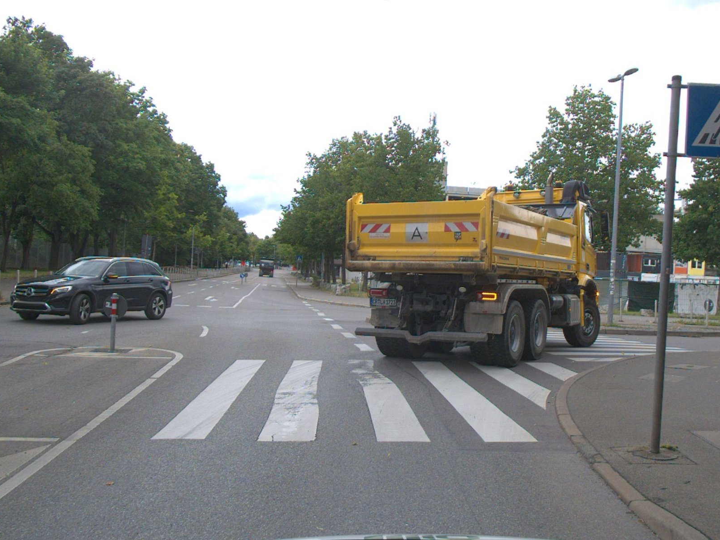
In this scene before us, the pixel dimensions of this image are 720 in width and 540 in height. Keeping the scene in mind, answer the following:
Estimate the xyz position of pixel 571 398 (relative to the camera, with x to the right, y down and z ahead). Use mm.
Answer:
(2520, 1455, 8597)

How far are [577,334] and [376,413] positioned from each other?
9232 mm

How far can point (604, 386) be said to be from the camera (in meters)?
9.48

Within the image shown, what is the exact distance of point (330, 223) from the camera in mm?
51228

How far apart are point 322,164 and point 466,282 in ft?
167

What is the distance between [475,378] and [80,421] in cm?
552

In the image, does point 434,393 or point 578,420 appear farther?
point 434,393

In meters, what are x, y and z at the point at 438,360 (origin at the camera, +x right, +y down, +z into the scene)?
(1.37, 1.50, 12.62)

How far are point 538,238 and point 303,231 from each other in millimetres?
48034

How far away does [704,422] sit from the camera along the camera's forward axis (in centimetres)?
716

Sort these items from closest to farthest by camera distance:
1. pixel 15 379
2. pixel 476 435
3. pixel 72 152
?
pixel 476 435
pixel 15 379
pixel 72 152

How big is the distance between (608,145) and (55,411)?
33.4m

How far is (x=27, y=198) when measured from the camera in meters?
45.2

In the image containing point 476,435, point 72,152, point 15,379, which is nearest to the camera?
point 476,435

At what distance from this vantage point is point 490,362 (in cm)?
1186

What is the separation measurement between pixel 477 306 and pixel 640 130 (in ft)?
95.4

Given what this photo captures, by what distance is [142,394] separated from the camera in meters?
8.85

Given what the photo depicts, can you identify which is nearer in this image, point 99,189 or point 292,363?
point 292,363

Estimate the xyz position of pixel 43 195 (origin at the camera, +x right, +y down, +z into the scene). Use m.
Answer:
(-17.51, -3.92, 40.79)

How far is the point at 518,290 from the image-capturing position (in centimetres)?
1361

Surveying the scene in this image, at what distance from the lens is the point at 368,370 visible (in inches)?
444

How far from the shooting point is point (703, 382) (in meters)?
9.87

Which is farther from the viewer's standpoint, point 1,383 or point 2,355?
point 2,355
